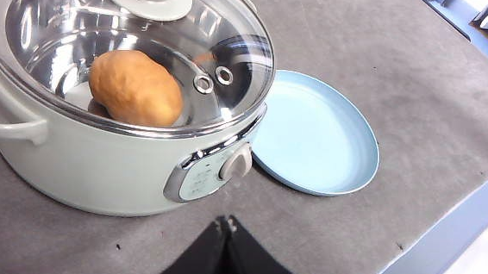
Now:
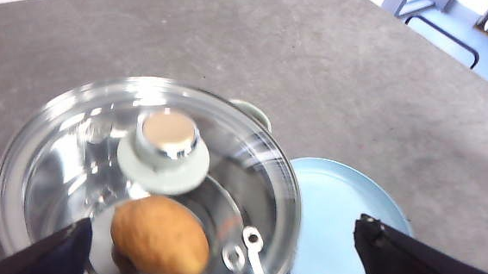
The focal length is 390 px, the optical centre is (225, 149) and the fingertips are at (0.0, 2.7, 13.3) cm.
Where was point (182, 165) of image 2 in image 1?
out of view
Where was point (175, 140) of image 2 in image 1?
out of view
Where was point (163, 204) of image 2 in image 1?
[142, 56]
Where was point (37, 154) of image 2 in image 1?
out of view
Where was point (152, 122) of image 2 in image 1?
out of view
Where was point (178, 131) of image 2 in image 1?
out of view
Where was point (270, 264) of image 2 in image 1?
[240, 109]
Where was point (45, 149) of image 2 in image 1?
out of view
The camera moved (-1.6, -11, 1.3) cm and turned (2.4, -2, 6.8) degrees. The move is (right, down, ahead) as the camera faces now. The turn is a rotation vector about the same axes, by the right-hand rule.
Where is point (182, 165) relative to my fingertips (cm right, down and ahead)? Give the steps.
In image 1: out of view, so can't triangulate
Depth by eye ~ 29.3 cm
Right of the camera = (x - centre x) * depth / focal length = (182 - 225) * 29.3 / 390 = -3.2 cm
Down from the camera = (y - centre y) * depth / focal length = (165 - 149) * 29.3 / 390 = 1.2 cm
From the fingertips = (right, down, depth) - fingertips = (-3.2, 1.2, 29.3) - (0.0, 2.7, 13.3) = (-3.2, -1.5, 16.0) cm
Between the fingers? no
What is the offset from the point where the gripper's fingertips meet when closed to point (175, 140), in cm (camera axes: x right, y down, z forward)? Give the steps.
In image 1: out of view, so can't triangulate
Depth by eye ~ 28.3 cm
Right of the camera = (x - centre x) * depth / focal length = (175 - 225) * 28.3 / 390 = -3.6 cm
Down from the camera = (y - centre y) * depth / focal length = (140 - 149) * 28.3 / 390 = -0.7 cm
From the fingertips = (right, down, depth) - fingertips = (-3.6, -0.7, 28.3) - (0.0, 2.7, 13.3) = (-3.6, -3.4, 15.0) cm
Between the fingers? no
